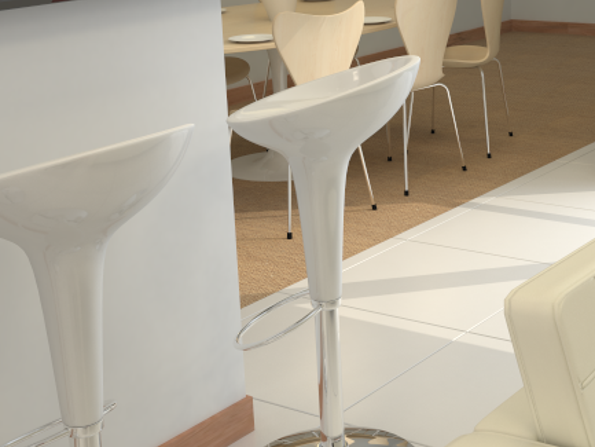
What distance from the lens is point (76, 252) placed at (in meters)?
2.19

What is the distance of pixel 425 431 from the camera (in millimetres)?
3204

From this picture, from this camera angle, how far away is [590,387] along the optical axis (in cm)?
148

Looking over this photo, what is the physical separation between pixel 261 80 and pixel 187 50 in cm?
500

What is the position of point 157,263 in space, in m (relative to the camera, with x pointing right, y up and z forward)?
(-0.32, -0.09, 2.94)

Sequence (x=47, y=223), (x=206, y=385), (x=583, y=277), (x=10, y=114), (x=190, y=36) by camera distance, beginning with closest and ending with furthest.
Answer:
(x=583, y=277), (x=47, y=223), (x=10, y=114), (x=190, y=36), (x=206, y=385)

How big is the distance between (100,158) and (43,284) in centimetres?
34

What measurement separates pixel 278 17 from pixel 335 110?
7.21 feet

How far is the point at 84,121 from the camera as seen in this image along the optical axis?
2.70 m

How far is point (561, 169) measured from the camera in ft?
18.6

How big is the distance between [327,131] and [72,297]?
0.66m

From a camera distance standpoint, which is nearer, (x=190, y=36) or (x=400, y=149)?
(x=190, y=36)

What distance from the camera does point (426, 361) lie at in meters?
3.64

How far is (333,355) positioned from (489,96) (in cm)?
486

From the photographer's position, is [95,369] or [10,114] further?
[10,114]

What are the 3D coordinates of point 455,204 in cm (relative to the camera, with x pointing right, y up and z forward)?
(68, 8, 524)

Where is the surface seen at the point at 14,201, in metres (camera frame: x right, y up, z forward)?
(-0.45, 0.04, 2.01)

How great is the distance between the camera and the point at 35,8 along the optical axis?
100 inches

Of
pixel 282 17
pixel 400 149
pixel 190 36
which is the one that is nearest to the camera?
pixel 190 36

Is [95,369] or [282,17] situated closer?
[95,369]

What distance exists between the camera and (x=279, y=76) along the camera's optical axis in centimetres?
593

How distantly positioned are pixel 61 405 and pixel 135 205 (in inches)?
17.0

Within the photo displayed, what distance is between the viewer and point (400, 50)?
29.6 ft
